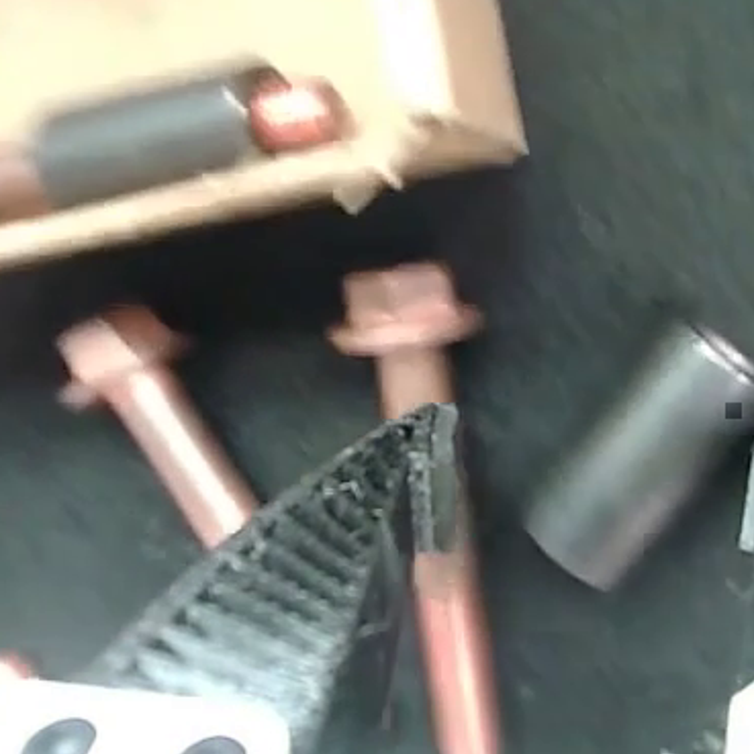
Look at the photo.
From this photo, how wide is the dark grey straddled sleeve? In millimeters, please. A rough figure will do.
Looks like 16 mm.
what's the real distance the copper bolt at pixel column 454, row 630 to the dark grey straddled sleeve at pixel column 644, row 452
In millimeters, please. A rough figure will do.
It's about 37 mm.
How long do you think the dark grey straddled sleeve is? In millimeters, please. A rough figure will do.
Approximately 38 mm.
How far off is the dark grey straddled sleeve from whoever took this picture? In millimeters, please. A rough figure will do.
Approximately 124 mm.
